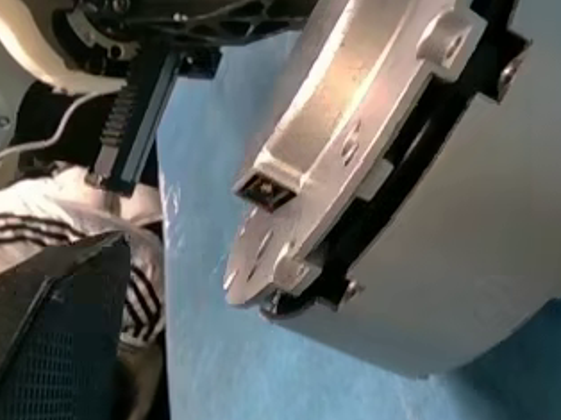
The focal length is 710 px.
### What's the depth to the point at (531,270) (centimetres)? Digits only.
9

### Range to the point at (268,404) (centimetres)? Digits only.
19

### how far is it the point at (84,90) to the point at (343,117)
[centimetres] Digits only.
14

### Range to the point at (372,263) (centimetres)? Digits only.
8

### Work out whether the point at (84,90) or the point at (343,117) is the more distant one.
point at (84,90)

### What is the true 3D distance from the point at (276,149) to the point at (531,270) (centimetres)? Digits only.
4

### Give me the range from the camera to the point at (358,152). [centimetres] Digits only.
8

